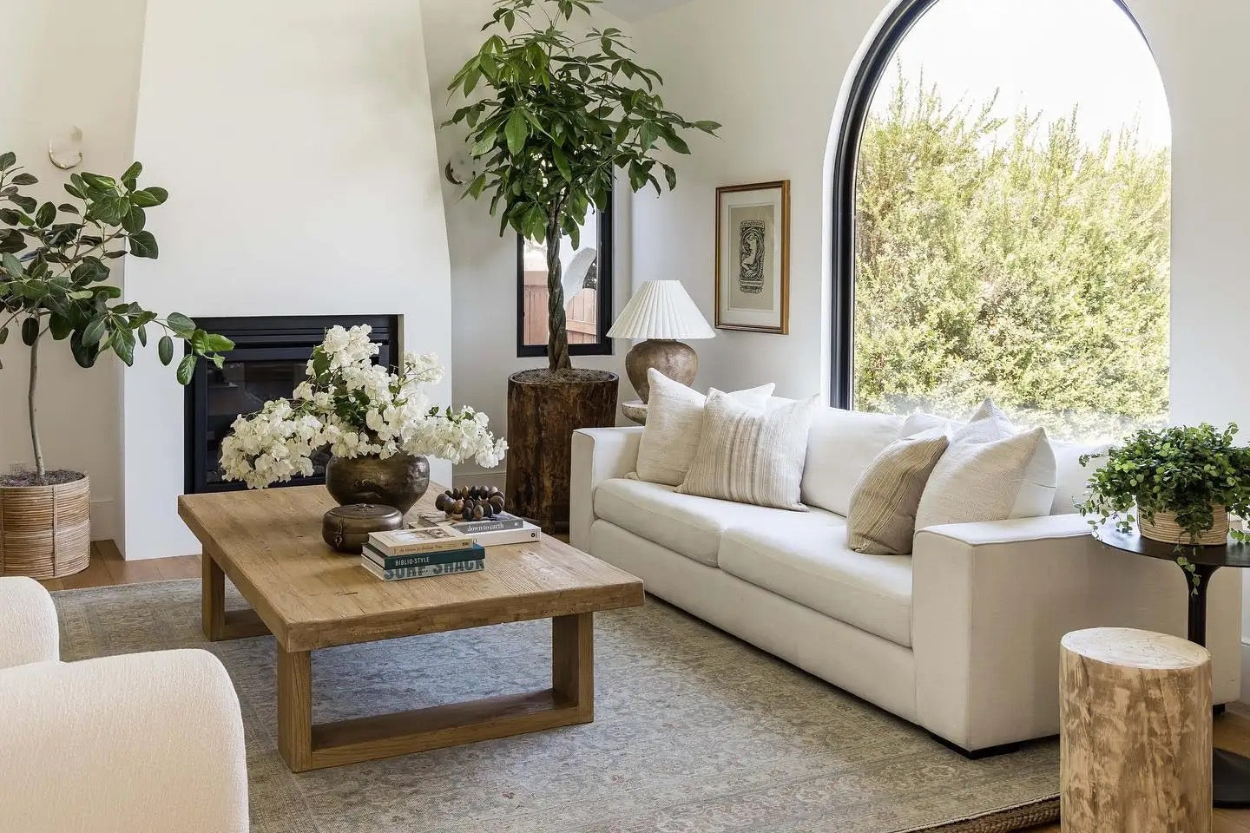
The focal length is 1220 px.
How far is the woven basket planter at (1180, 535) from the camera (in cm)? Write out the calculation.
Endpoints: (1138, 528), (1229, 523)
Physical size: about 21.1 cm
Size in the image = sqrt((1229 - 1138)^2 + (528 - 523)^2) = 91 px
Depth = focal length * physical size / size in the image = 1220 * 21.1 / 91 = 282.9 cm
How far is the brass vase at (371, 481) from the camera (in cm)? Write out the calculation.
Endpoints: (325, 483), (429, 483)
Physical size: about 30.5 cm
Size in the image = 429 - 325 = 104 px
Depth = focal length * physical size / size in the image = 1220 * 30.5 / 104 = 357.8 cm
